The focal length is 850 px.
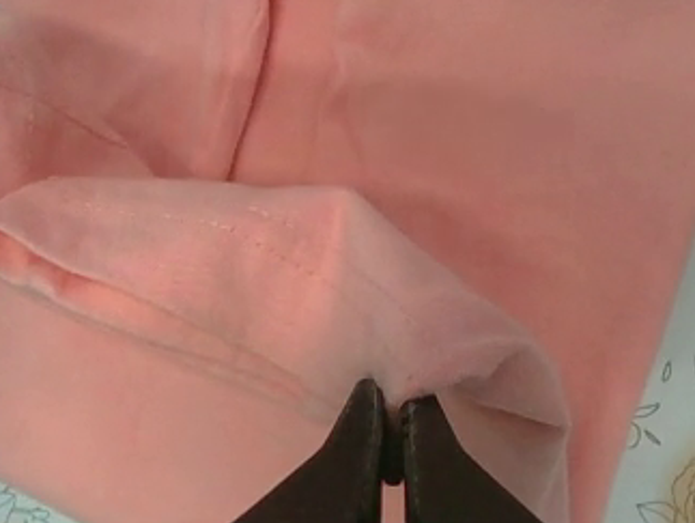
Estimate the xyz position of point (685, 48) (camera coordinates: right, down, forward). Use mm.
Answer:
(86, -54, 210)

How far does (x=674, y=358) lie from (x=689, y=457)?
1.11 inches

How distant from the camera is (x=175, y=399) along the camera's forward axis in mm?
237

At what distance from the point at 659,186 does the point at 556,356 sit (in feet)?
0.17

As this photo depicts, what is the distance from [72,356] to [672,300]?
0.17m

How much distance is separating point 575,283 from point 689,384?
0.04 m

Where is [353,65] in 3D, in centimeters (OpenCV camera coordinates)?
(0.2, -5.5, 24.1)

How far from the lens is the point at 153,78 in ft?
0.85

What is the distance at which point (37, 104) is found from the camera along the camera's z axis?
19.0cm

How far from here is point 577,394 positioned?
0.754ft

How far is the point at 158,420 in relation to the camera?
241mm

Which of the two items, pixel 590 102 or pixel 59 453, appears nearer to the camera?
pixel 590 102

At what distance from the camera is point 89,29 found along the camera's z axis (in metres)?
0.27

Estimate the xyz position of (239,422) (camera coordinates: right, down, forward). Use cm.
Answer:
(-2.9, 4.4, 23.1)

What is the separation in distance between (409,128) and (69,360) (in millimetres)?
118

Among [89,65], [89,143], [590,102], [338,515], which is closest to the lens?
[338,515]

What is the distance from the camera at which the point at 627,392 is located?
227 mm

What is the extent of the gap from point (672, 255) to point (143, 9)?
171mm

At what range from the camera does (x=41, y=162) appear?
0.19 m

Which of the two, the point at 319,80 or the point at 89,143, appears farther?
the point at 319,80

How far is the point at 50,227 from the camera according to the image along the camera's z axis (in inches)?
7.05

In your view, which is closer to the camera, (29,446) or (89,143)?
(89,143)

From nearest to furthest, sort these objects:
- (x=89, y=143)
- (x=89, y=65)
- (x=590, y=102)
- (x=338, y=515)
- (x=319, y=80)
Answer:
(x=338, y=515), (x=89, y=143), (x=590, y=102), (x=319, y=80), (x=89, y=65)
